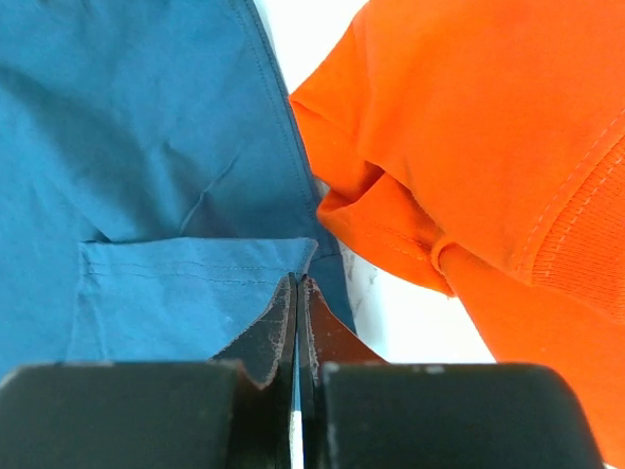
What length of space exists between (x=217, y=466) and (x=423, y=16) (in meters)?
0.15

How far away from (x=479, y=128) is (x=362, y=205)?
0.221 feet

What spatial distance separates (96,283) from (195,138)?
0.10m

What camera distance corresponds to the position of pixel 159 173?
228 mm

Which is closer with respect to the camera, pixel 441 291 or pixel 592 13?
pixel 592 13

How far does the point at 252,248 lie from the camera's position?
194 millimetres

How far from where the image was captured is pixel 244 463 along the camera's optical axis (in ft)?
0.14

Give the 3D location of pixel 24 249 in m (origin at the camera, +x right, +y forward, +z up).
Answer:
(-0.183, 0.257, -0.009)

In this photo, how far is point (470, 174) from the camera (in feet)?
0.44

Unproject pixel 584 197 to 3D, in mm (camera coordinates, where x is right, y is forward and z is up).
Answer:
(73, 111, 10)

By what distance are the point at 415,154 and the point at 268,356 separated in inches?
4.01

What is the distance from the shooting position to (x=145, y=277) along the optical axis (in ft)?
0.72

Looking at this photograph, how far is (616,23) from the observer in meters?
0.11

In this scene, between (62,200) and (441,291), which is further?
(62,200)

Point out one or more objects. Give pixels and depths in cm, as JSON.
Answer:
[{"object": "teal cloth", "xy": [221, 113], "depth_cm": 22.5}]

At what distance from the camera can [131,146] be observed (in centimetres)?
22.8

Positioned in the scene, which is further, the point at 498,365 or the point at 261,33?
the point at 261,33

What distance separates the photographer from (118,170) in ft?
0.73
